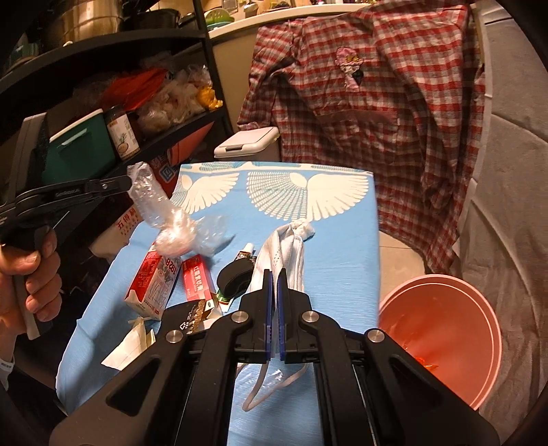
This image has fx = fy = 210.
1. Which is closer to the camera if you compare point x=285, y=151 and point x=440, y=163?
It looks like point x=440, y=163 is nearer.
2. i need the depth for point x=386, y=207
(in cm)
Close to 66.3 cm.
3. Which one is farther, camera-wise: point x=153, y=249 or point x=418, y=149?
Farther: point x=418, y=149
